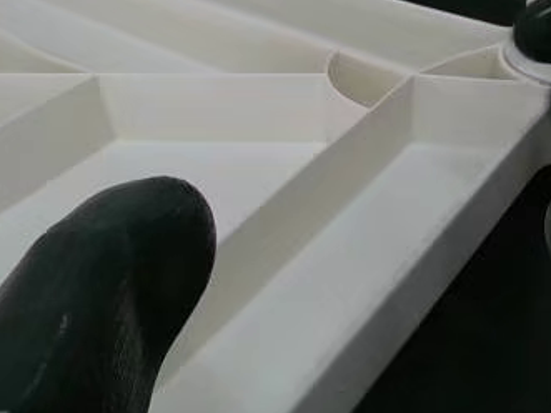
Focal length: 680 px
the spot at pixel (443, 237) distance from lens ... 17.0 cm.
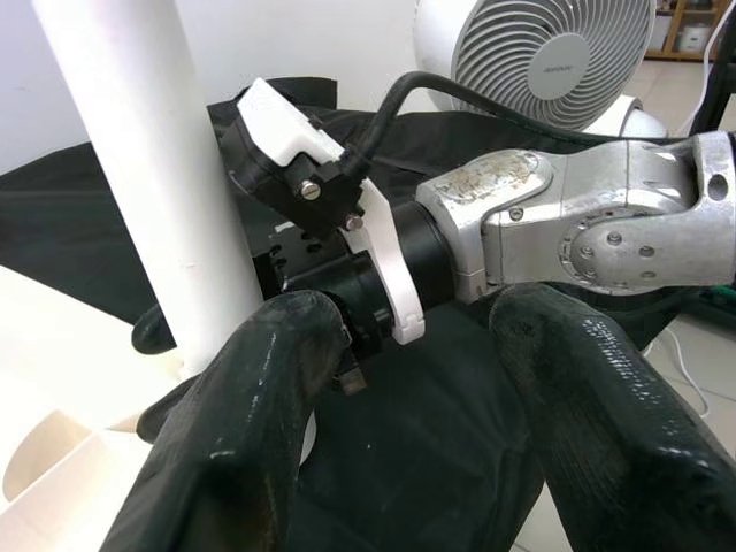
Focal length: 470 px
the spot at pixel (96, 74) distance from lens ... 13.0 cm.
